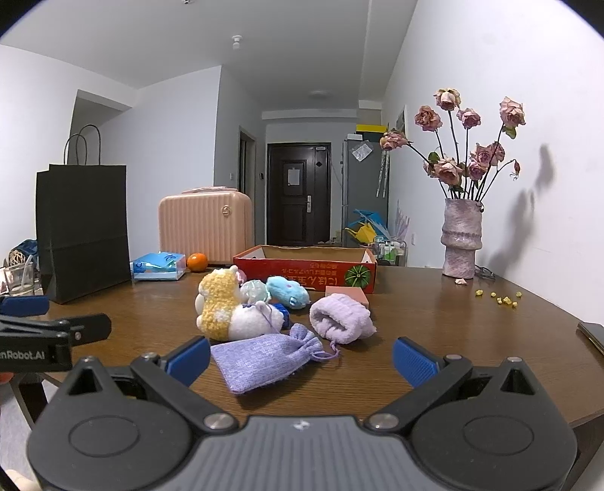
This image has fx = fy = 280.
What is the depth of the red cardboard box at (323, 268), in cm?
63.7
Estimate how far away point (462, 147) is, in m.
1.09
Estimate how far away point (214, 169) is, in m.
2.90
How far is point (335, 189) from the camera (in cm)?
491.2
